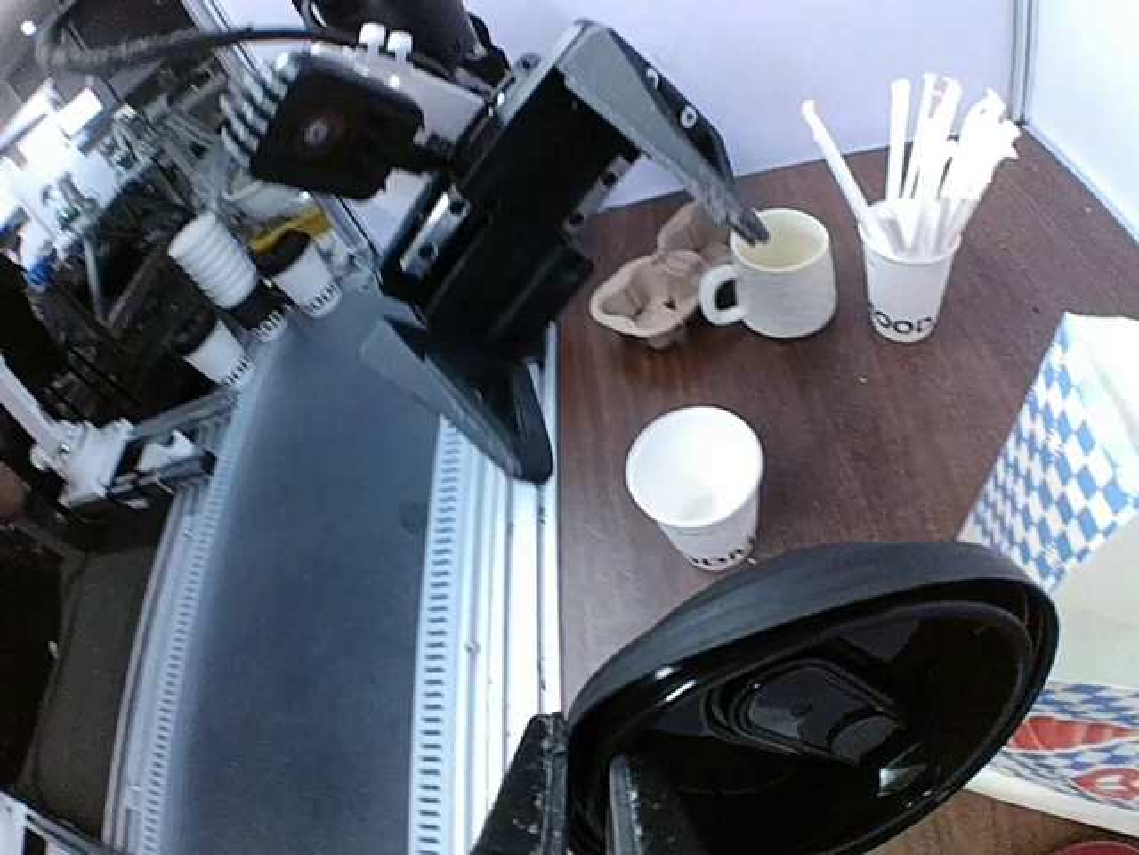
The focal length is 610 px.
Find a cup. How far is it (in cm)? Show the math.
Location: (694, 467)
Opposite edges: (661, 528), (754, 435)
Size in the image = sqrt((754 - 661)**2 + (528 - 435)**2) = 132 px
Physical size ~ 8.5 cm
Distance from the camera = focal length * physical size / size in the image = 610 * 8.5 / 132 = 39.3 cm
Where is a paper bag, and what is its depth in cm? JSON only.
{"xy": [1058, 503], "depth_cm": 18.3}
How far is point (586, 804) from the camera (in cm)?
8.1
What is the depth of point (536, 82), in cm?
16.5
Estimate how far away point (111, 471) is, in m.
0.789
